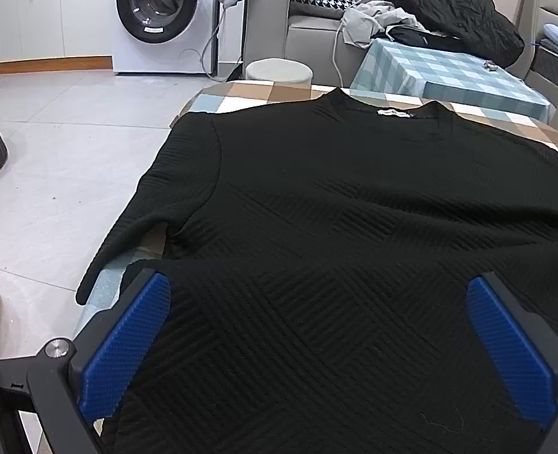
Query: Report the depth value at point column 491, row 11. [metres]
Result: approximately 1.520 metres
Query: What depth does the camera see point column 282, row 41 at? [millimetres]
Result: approximately 1592 millimetres
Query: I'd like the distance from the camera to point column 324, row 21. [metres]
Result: approximately 1.655 metres
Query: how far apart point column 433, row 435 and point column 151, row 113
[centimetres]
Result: approximately 178.5 centimetres
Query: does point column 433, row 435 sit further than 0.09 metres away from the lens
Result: yep
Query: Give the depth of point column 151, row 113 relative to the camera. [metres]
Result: approximately 1.662 metres
